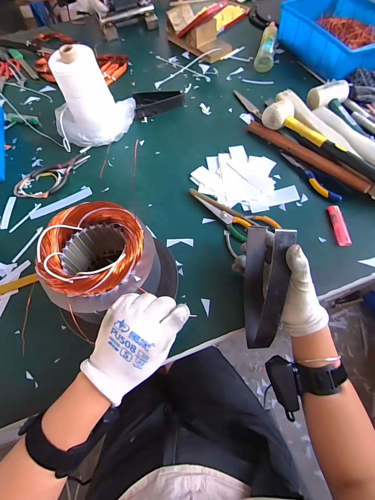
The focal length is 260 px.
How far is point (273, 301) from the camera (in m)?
0.341
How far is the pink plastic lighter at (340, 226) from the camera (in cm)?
46.2
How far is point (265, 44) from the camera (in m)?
0.704
